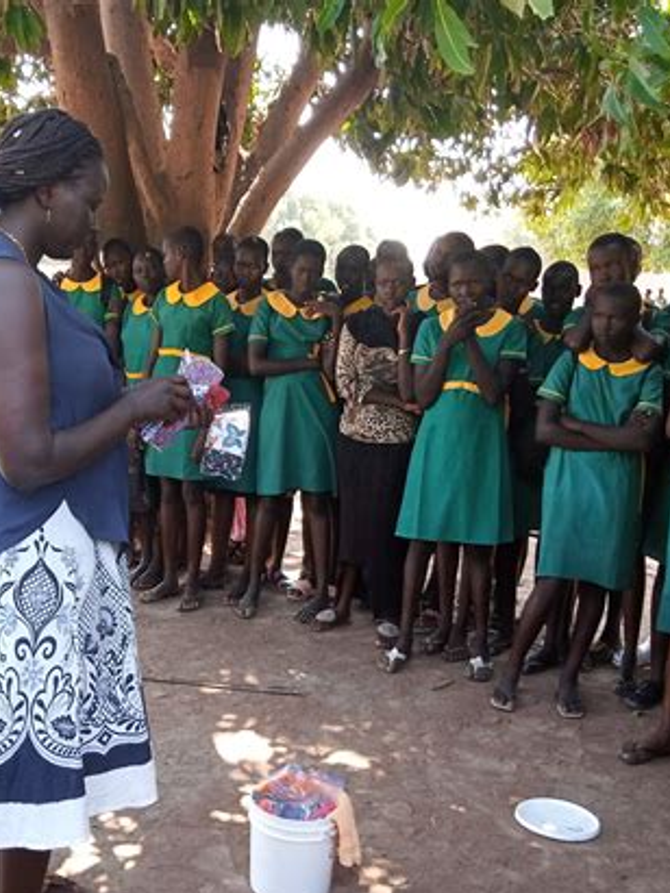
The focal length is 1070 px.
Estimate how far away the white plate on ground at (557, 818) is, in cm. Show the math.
Edges: (513, 810), (600, 830)
Actual size ≈ 28.0 cm
Size in pixels = √((600 − 513)² + (830 − 810)²) = 89 px
Depth = focal length × actual size ÷ size in pixels = 1070 × 28.0 ÷ 89 = 336.6 cm
